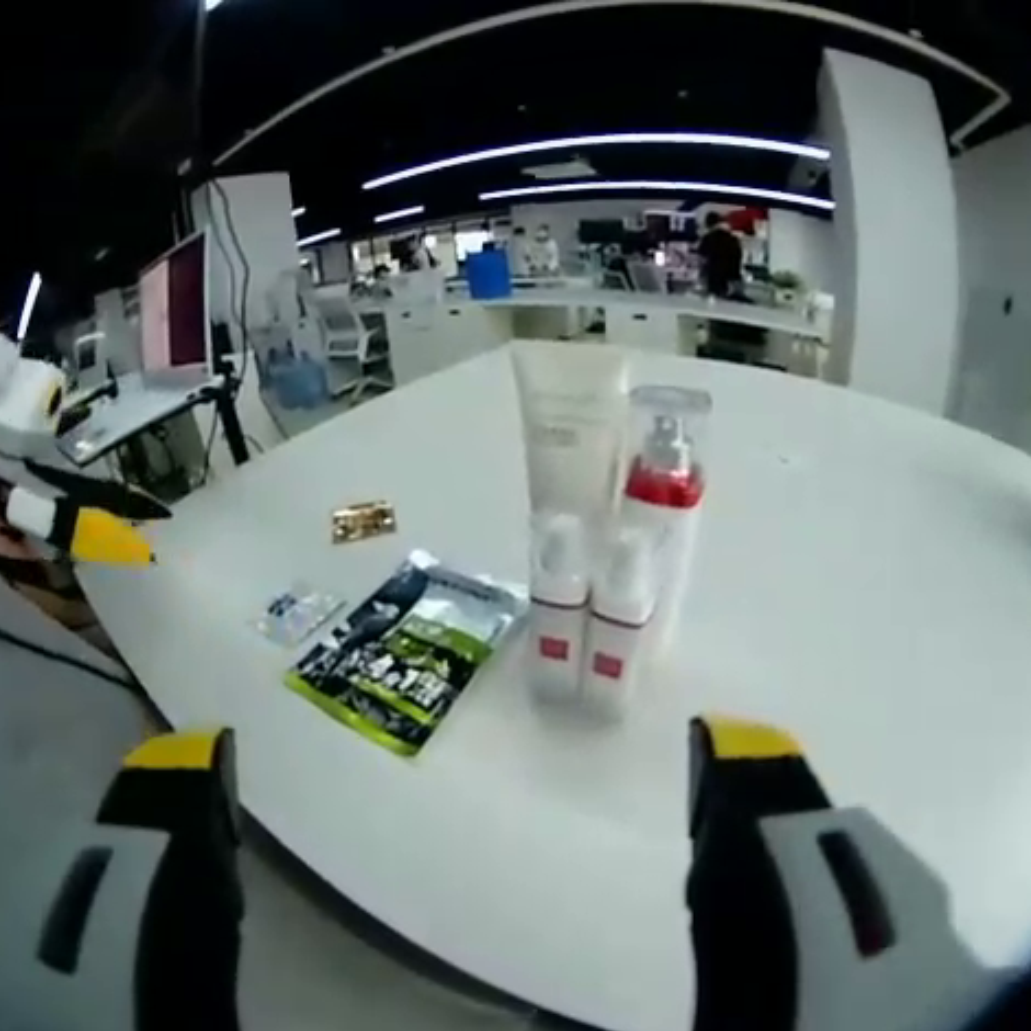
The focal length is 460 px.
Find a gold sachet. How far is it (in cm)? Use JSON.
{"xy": [363, 523], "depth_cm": 45.4}
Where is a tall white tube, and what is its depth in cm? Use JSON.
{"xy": [569, 439], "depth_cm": 21.8}
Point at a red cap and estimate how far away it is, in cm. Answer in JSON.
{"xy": [663, 494], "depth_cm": 19.7}
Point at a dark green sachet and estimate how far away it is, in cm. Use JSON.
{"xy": [404, 656], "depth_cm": 28.9}
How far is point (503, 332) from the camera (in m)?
2.822
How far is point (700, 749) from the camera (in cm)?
9.0
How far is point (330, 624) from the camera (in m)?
0.330
